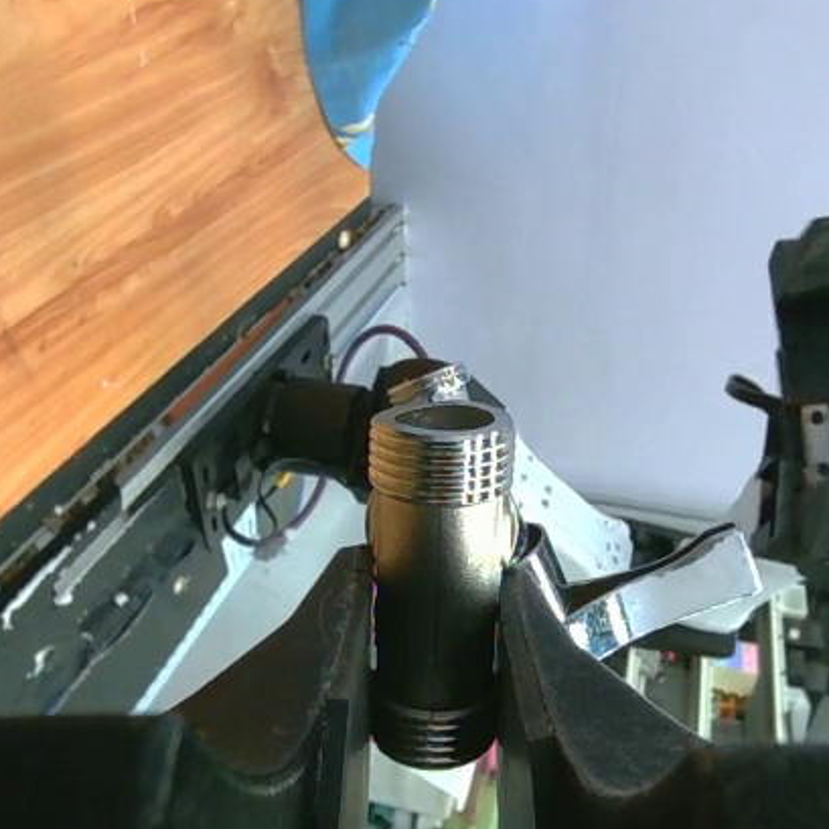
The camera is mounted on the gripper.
<question>If you extend the line from the chrome lever at <663, 586> through the threaded silver stem at <438, 558> beyond the threaded silver stem at <438, 558>, does it keep heading right or left horizontally?</question>
<answer>left</answer>
<question>If you average the pixel positions of the threaded silver stem at <438, 558> and the chrome lever at <663, 586>, is the result to the right or left of the threaded silver stem at <438, 558>?</question>
<answer>right</answer>
